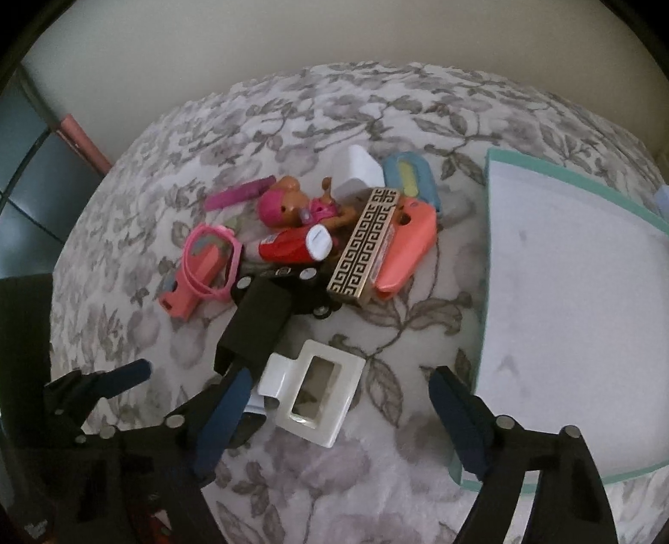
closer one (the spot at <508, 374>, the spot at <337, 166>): the spot at <508, 374>
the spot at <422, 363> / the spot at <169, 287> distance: 20.9 centimetres
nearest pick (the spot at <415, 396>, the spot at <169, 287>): the spot at <415, 396>
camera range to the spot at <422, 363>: 14.4 centimetres
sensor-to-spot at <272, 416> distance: 14.8 centimetres
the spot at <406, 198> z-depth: 17.6 centimetres
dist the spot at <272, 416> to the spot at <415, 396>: 9.1 centimetres
